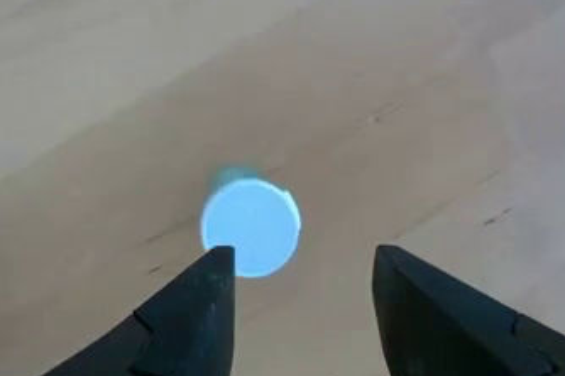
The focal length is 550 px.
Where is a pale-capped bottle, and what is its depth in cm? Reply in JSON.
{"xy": [251, 224], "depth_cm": 14.7}
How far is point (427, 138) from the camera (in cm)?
21.0
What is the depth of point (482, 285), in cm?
22.1
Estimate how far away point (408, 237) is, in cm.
21.6
